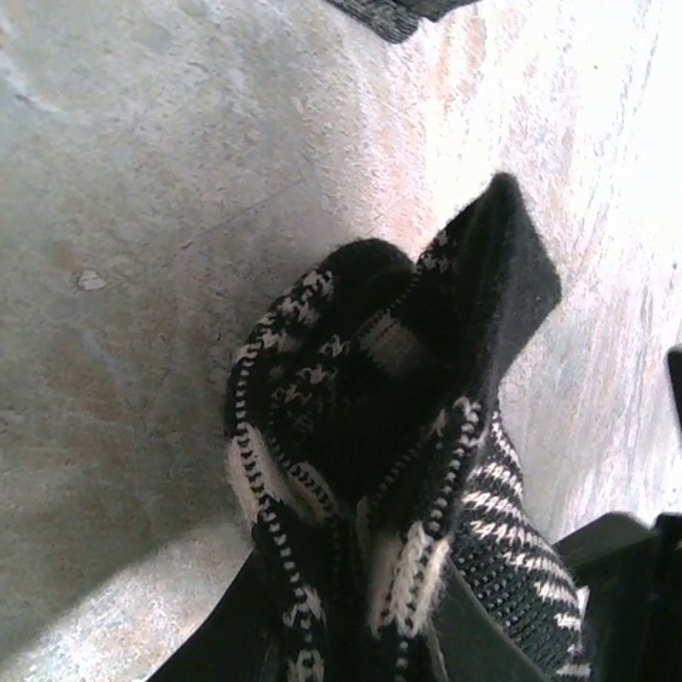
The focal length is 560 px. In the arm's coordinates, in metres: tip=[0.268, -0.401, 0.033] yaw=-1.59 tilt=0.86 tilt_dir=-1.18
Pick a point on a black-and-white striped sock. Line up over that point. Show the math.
Black-and-white striped sock: at (382, 384)
Where the gripper would land: (256, 493)
Error right in the image ≈ 0.004 m
Error up in the image ≈ 0.026 m
Image right, in the arm's axes = (cos(yaw), sin(yaw)) = (cos(-1.59), sin(-1.59)) = (-0.019, -1.000)
Image up, in the arm's axes = (-sin(yaw), cos(yaw)) = (1.000, -0.019)
Move = error right × image right + error up × image up = 0.004 × (-0.019, -1.000) + 0.026 × (1.000, -0.019) = (0.026, -0.004) m
Goal = tip + move = (0.268, -0.401) + (0.026, -0.004) = (0.294, -0.405) m
Distance to move = √(0.026² + (-0.004)²) = 0.026 m
Lined up before the move (within 0.02 m)? 0.026 ≥ 0.02, so no
